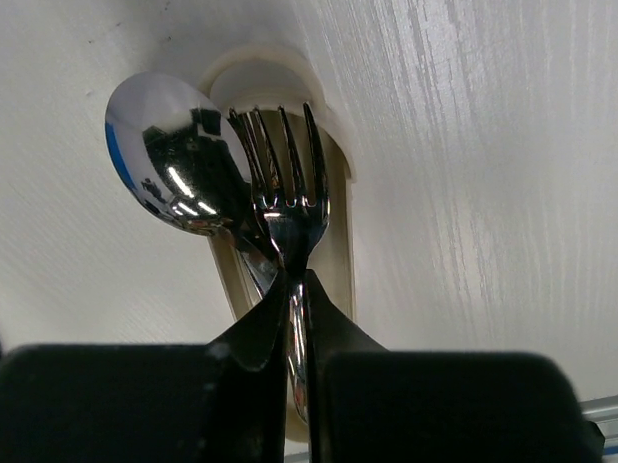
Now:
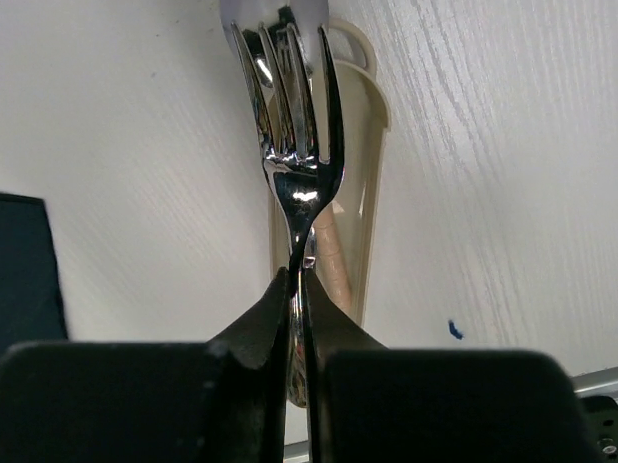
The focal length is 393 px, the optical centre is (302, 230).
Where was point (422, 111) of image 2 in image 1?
[444, 153]
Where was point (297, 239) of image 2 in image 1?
moved
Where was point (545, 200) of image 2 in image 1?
[569, 252]
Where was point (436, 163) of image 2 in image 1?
[452, 211]
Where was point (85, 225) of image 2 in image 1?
[16, 263]
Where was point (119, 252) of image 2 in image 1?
[63, 291]
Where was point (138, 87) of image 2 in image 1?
[70, 107]
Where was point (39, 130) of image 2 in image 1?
out of view
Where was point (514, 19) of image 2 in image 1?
[580, 48]
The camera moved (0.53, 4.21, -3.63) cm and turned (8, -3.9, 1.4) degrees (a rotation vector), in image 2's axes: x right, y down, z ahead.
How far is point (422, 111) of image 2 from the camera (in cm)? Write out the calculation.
Same point in image 1: (444, 153)
Lens distortion: small
With the camera's turn undone = (444, 153) rotated by (-8, 3.9, -1.4) degrees = (471, 204)
Parallax in y = 204 − 111 = 93 px
Pixels from centre = 204 − 230 = -26 px
Depth = (focal length × move down − pixels from centre × move ahead) ÷ parallax = (393 × 4.21 − (-26) × (-3.63)) ÷ 93 = (1654.53 − 94.38) ÷ 93 = 1560.15 ÷ 93 = 16.8 cm
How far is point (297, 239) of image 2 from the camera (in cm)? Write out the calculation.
Same point in image 1: it moved, so can't triangulate
Depth ≈ 14.2 cm
